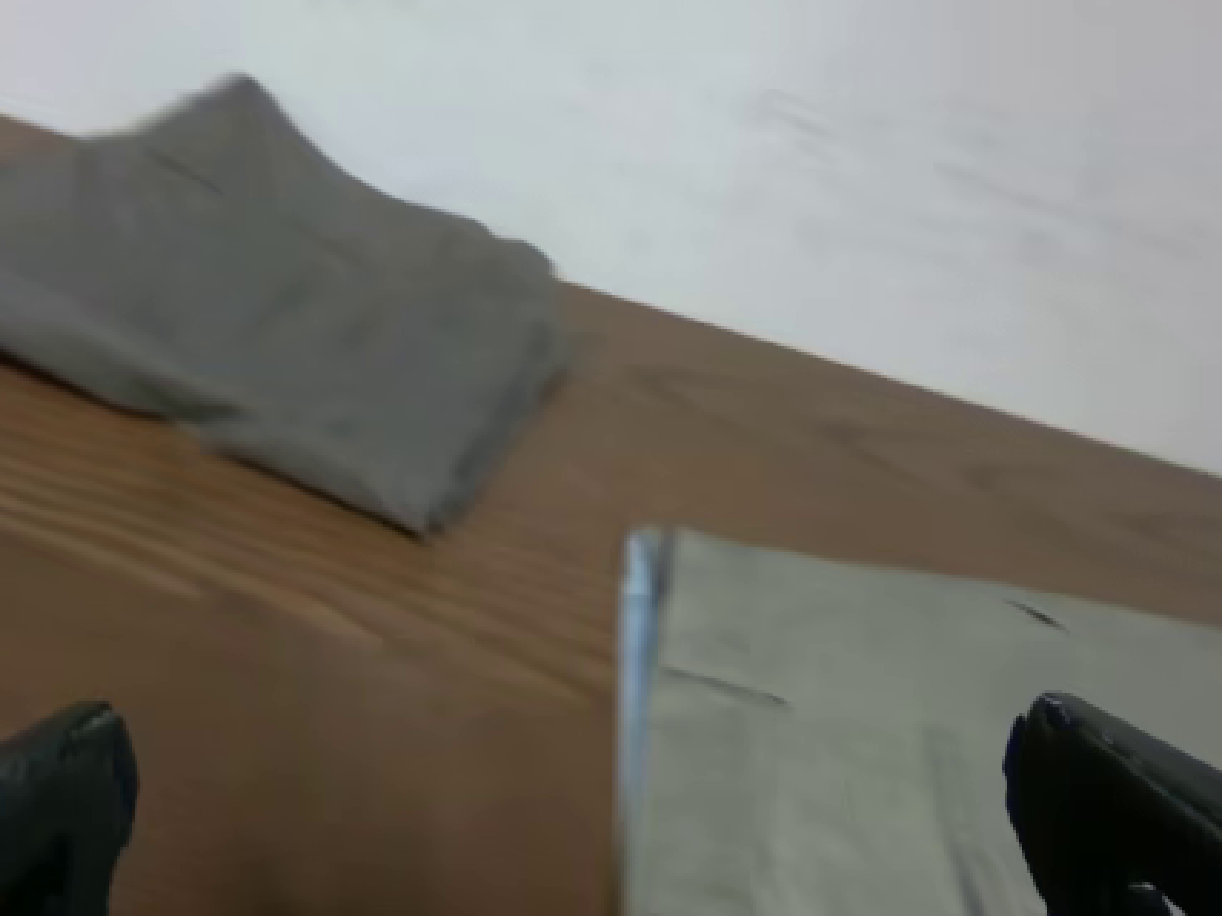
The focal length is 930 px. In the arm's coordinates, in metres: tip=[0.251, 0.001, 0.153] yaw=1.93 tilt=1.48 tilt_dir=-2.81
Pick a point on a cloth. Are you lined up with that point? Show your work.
Cloth: pixel (276, 307)
Where the gripper would land if lowered vertically: below the picture
Offset right in the picture ≈ -0.099 m
Offset up in the picture ≈ 0.326 m
Picture right, in the arm's axes = (cos(yaw), sin(yaw)) = (cos(1.93), sin(1.93)) = (-0.352, 0.936)
Picture up, in the arm's axes = (-sin(yaw), cos(yaw)) = (-0.936, -0.352)
Move = offset right × picture right + offset up × picture up = -0.099 × (-0.352, 0.936) + 0.326 × (-0.936, -0.352) = (-0.270, -0.207) m
New position = tip + move = (0.251, 0.001) + (-0.270, -0.207) = (-0.019, -0.206) m
Distance to move = √((-0.270)² + (-0.207)²) = 0.340 m
Lined up (within 0.02 m)? 0.340 ≥ 0.02, so no
